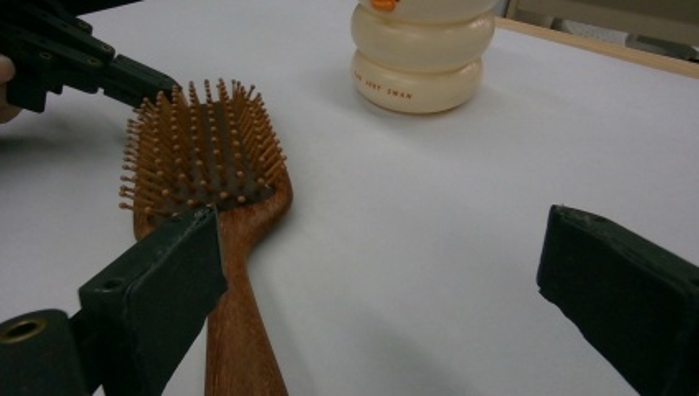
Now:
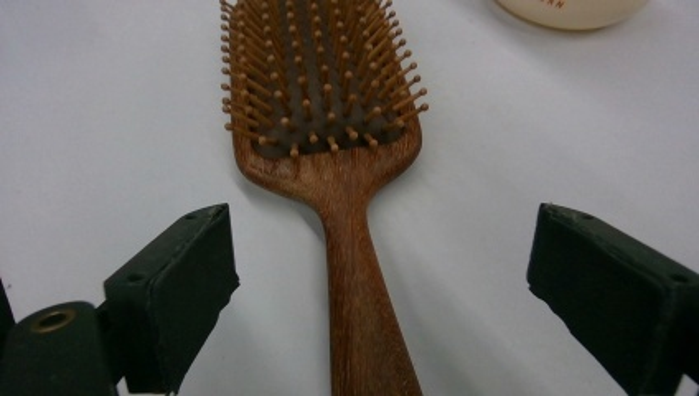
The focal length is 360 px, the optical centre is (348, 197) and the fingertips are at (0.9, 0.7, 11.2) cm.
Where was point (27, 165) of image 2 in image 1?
out of view
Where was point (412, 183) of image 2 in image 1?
[292, 234]
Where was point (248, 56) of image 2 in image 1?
[145, 153]
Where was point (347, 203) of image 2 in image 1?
[225, 251]
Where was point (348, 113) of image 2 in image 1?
[225, 182]
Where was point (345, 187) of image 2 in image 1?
[224, 239]
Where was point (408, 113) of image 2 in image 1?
[274, 174]
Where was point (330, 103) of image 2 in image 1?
[209, 176]
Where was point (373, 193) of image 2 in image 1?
[253, 244]
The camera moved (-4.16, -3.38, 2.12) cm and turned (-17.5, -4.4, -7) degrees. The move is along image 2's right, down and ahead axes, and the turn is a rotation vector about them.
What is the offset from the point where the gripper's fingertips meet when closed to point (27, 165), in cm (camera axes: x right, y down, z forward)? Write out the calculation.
Match in image 1: out of view, so can't triangulate
Depth ≈ 16.0 cm
Right of the camera ≈ -14.5 cm
Down from the camera ≈ -1.4 cm
Offset = (right, down, depth) - fingertips = (-14.5, -1.4, 16.0) - (0.9, 0.7, 11.2) = (-15.4, -2.1, 4.8) cm
Would the fingertips close on that exact spot? no
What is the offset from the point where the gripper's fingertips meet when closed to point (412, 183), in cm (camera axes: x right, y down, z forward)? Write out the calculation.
Match in image 1: (292, 234)
Lens distortion: small
Without the rotation = (292, 234) rotated by (17.5, 4.4, 7) degrees = (322, 118)
Shift in x = 322 - 412 = -90 px
Pixels from centre = 322 - 348 = -26 px
Depth = (focal length * move right - pixels from centre * move ahead) / shift = (360 * (-4.16) - (-26) * 2.12) / (-90) = (-1497.6 - (-55.12)) / (-90) = -1442.48 / (-90) = 16.0 cm
Right of the camera = (x - centre x) * depth / focal length = (412 - 348) * 16.0 / 360 = 2.8 cm
Down from the camera = (y - centre y) * depth / focal length = (183 - 197) * 16.0 / 360 = -0.6 cm
Offset = (right, down, depth) - fingertips = (2.8, -0.6, 16.0) - (0.9, 0.7, 11.2) = (1.9, -1.3, 4.8) cm
Would the fingertips close on that exact spot? no
